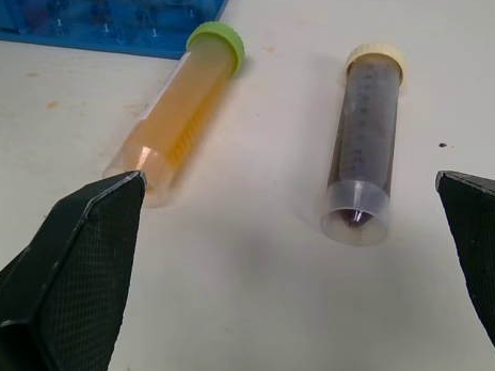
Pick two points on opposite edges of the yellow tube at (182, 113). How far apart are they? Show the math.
Real size ≈ 2.7 cm
Edges: (157, 97), (204, 127)
Apparent size = √((204 − 157)² + (127 − 97)²) = 56 px
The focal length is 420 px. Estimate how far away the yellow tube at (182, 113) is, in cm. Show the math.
Distance from the camera = focal length × real size ÷ apparent size = 420 × 2.7 ÷ 56 = 20.2 cm
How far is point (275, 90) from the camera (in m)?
0.26
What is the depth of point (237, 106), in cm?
24.8
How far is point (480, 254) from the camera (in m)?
0.08
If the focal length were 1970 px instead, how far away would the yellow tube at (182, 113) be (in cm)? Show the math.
Distance from the camera = focal length × real size ÷ apparent size = 1970 × 2.7 ÷ 56 = 95.0 cm
